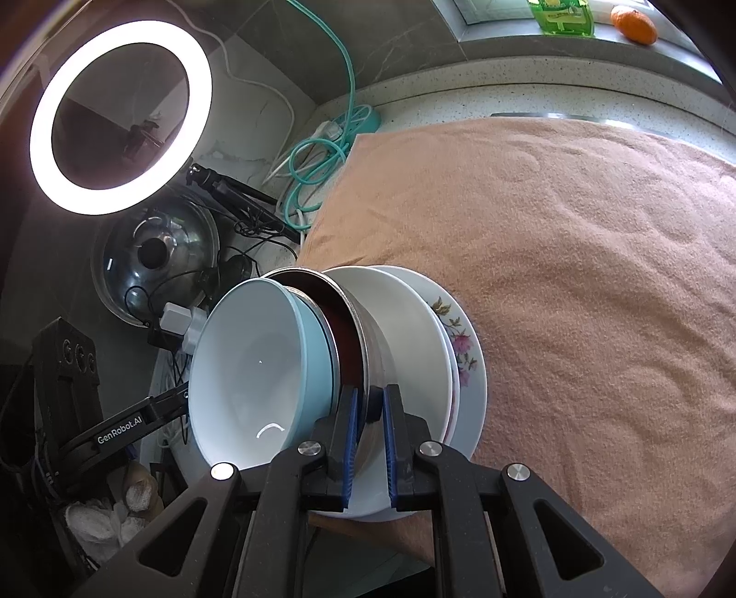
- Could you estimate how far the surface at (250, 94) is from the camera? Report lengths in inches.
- Close to 15.2 in.
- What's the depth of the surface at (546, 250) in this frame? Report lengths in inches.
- I'd estimate 7.0 in.
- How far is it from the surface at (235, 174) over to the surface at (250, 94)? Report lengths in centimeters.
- Best guess: 17.9 cm.
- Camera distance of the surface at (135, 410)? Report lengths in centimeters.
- About 11.5 cm from the camera.
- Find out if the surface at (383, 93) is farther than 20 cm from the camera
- yes
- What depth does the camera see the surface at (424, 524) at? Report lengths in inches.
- I'd say 6.6 in.
